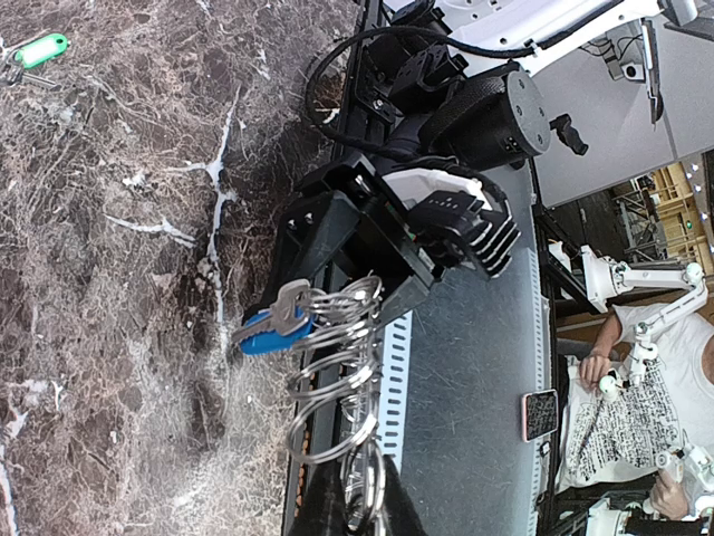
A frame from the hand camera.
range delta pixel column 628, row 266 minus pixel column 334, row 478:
72cm
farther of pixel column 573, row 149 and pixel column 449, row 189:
Pixel column 573, row 149
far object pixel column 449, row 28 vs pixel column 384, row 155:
Pixel column 449, row 28
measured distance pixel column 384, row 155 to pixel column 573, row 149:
55cm
